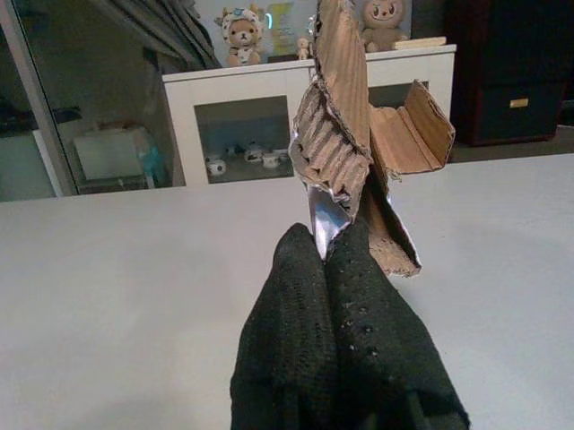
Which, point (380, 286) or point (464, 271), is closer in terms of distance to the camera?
point (380, 286)

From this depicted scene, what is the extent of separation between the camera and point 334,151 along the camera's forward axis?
0.110m

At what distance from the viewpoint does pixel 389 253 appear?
13.6 cm

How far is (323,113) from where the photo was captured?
114 mm

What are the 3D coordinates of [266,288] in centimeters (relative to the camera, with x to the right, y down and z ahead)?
(-0.5, 1.5, 7.5)

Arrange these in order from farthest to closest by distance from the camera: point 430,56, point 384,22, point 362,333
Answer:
1. point 384,22
2. point 430,56
3. point 362,333

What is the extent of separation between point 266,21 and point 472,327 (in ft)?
3.470

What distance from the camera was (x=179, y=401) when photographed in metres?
0.216

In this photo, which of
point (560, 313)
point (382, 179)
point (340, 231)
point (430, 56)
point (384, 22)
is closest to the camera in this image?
point (340, 231)

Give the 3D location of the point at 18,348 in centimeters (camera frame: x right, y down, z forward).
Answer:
(-20.7, 10.3, 27.8)

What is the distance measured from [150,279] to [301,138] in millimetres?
290

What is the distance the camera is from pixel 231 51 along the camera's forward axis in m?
1.082

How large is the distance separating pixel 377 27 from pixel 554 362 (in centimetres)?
110.2

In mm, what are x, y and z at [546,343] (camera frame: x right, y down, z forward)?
(160, 81, 225)

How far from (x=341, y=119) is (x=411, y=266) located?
70 mm

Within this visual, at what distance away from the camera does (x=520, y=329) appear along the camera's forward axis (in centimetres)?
23.7

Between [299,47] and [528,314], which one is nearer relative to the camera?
[528,314]

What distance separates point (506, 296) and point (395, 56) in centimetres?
74.2

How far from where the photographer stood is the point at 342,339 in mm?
60

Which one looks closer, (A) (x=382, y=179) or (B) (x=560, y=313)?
(A) (x=382, y=179)

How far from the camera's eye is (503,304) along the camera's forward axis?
26.1 centimetres

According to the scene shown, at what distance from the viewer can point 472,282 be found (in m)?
0.287

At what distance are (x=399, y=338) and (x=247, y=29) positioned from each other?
1.144 m
